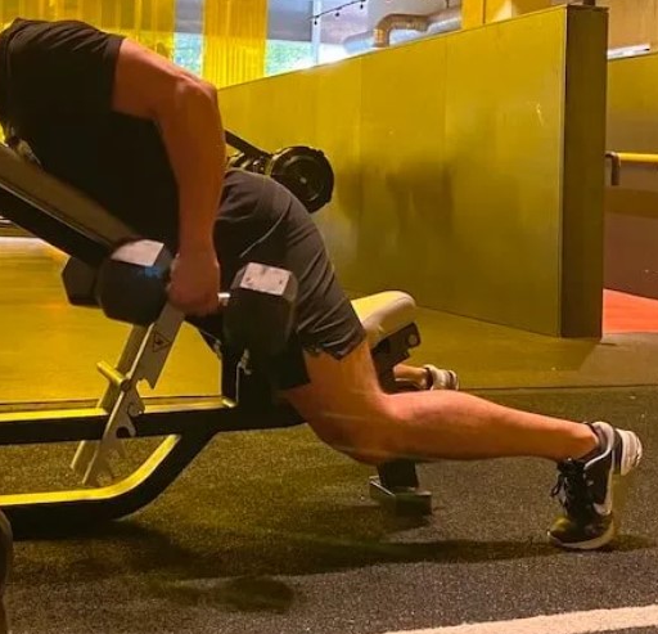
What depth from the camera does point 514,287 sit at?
18.7 feet

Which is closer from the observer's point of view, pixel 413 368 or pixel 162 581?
pixel 162 581

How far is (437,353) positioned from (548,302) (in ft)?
3.19

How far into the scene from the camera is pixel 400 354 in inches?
86.7

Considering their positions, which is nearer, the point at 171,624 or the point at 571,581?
the point at 171,624

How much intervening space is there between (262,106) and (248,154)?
3.70m

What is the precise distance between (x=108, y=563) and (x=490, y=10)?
242 inches

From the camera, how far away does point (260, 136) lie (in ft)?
29.3

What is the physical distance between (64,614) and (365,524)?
75 centimetres

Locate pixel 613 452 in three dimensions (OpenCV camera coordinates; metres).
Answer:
(0.52, 0.25, 2.03)

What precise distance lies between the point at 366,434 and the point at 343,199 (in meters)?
5.89

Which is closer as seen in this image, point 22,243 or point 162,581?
point 162,581

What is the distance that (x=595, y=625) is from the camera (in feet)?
5.65

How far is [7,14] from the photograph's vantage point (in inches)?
449

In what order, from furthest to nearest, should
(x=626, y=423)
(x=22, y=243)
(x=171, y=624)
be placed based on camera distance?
(x=22, y=243), (x=626, y=423), (x=171, y=624)

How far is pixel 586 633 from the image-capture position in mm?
1688

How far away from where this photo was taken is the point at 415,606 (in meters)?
1.78

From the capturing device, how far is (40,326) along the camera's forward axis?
198 inches

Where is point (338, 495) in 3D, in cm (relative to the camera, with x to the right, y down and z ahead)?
(2, 40, 242)

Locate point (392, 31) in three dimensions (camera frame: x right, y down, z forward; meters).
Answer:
(0.86, -3.89, 14.65)

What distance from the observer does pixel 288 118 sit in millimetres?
8443

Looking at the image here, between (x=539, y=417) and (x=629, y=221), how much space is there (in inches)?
220

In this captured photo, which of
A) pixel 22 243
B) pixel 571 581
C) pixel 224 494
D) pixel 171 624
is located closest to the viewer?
pixel 171 624
